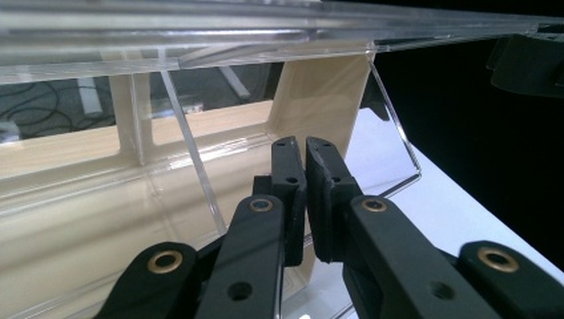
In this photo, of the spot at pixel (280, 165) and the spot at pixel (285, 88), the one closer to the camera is the spot at pixel (280, 165).
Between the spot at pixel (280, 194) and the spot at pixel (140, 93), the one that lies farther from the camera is the spot at pixel (140, 93).
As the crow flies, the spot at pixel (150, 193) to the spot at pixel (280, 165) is 14.6cm.
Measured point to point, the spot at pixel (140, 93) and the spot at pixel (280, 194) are 14.3cm apart.
